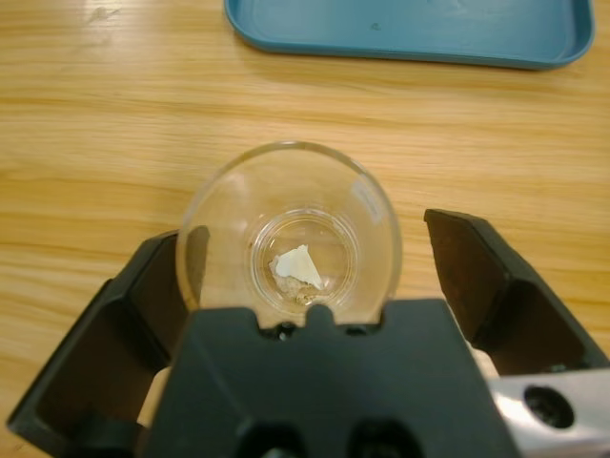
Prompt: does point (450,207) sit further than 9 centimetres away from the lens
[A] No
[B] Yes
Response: [B] Yes

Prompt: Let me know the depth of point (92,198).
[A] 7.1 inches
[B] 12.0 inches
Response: [A] 7.1 inches

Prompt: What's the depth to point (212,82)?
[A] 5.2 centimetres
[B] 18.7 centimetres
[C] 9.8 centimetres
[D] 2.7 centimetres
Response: [B] 18.7 centimetres

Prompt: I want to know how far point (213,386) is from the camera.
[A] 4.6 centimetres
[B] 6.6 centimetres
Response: [A] 4.6 centimetres

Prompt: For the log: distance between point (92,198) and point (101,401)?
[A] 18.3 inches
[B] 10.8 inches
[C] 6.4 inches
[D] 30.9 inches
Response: [C] 6.4 inches

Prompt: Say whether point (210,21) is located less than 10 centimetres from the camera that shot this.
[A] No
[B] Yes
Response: [A] No

